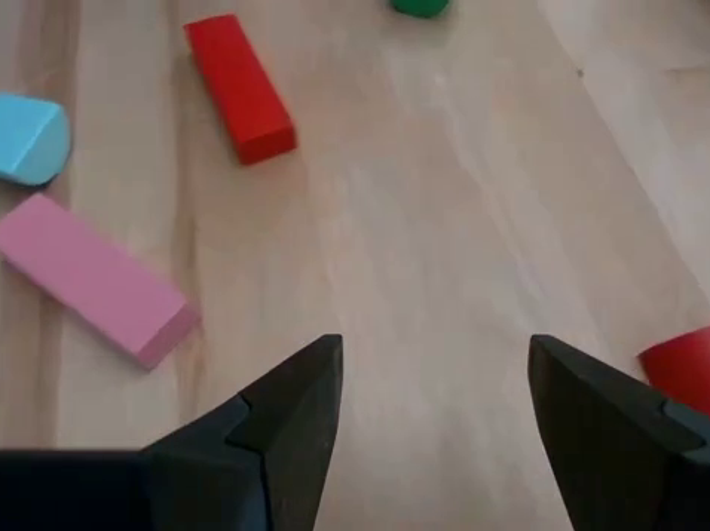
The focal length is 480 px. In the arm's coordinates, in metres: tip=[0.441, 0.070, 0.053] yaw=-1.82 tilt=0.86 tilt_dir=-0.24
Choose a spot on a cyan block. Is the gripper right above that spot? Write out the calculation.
Cyan block: pixel (3, 134)
Going straight down, the gripper lands at: (422, 406)
Offset right in the image ≈ -0.153 m
Offset up in the image ≈ 0.092 m
Image right, in the arm's axes = (cos(yaw), sin(yaw)) = (cos(-1.82), sin(-1.82)) = (-0.247, -0.969)
Image up, in the arm's axes = (-sin(yaw), cos(yaw)) = (0.969, -0.247)
Move = offset right × image right + offset up × image up = -0.153 × (-0.247, -0.969) + 0.092 × (0.969, -0.247) = (0.127, 0.126) m
Goal = tip + move = (0.441, 0.070) + (0.127, 0.126) = (0.568, 0.196) m
Distance to move = √(0.127² + 0.126²) = 0.179 m
Lined up (within 0.02 m)? 0.179 ≥ 0.02, so no
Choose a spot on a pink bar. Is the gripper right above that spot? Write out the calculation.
Pink bar: pixel (89, 279)
Going straight down, the gripper lands at: (422, 406)
Offset right in the image ≈ -0.109 m
Offset up in the image ≈ 0.035 m
Image right, in the arm's axes = (cos(yaw), sin(yaw)) = (cos(-1.82), sin(-1.82)) = (-0.247, -0.969)
Image up, in the arm's axes = (-sin(yaw), cos(yaw)) = (0.969, -0.247)
Move = offset right × image right + offset up × image up = -0.109 × (-0.247, -0.969) + 0.035 × (0.969, -0.247) = (0.061, 0.097) m
Goal = tip + move = (0.441, 0.070) + (0.061, 0.097) = (0.502, 0.167) m
Distance to move = √(0.061² + 0.097²) = 0.115 m
Lined up (within 0.02 m)? 0.115 ≥ 0.02, so no
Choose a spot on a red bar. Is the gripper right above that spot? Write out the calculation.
Red bar: pixel (241, 86)
Going straight down, the gripper lands at: (422, 406)
Offset right in the image ≈ -0.072 m
Offset up in the image ≈ 0.126 m
Image right, in the arm's axes = (cos(yaw), sin(yaw)) = (cos(-1.82), sin(-1.82)) = (-0.247, -0.969)
Image up, in the arm's axes = (-sin(yaw), cos(yaw)) = (0.969, -0.247)
Move = offset right × image right + offset up × image up = -0.072 × (-0.247, -0.969) + 0.126 × (0.969, -0.247) = (0.140, 0.039) m
Goal = tip + move = (0.441, 0.070) + (0.140, 0.039) = (0.581, 0.109) m
Distance to move = √(0.140² + 0.039²) = 0.145 m
Lined up (within 0.02 m)? 0.145 ≥ 0.02, so no
